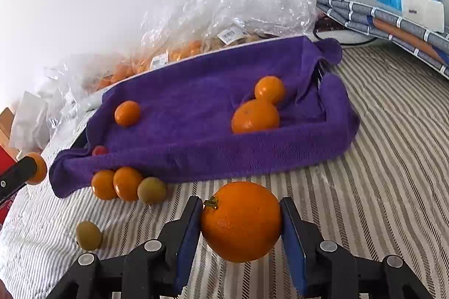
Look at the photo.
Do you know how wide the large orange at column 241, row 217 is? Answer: 0.038 m.
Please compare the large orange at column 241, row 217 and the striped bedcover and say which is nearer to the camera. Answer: The large orange.
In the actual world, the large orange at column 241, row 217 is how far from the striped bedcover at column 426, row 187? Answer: 0.141 m.
